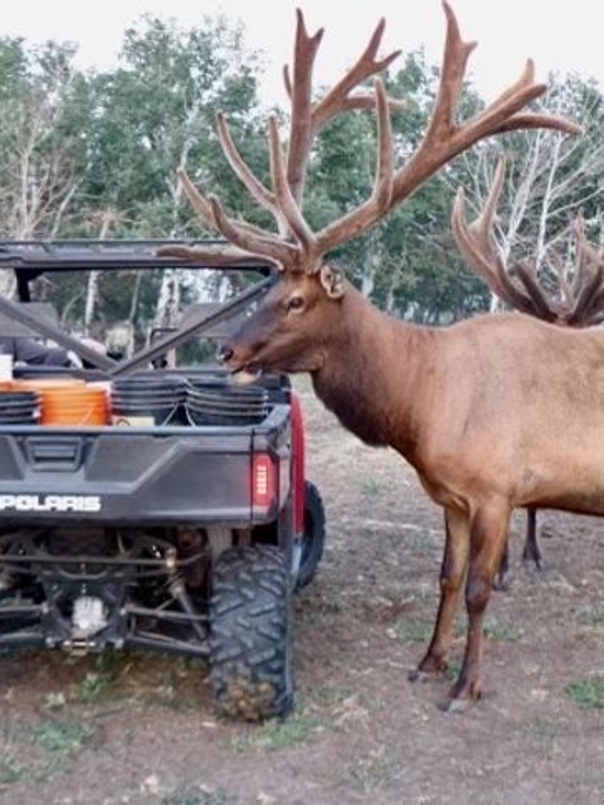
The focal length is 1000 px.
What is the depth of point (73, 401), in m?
4.426
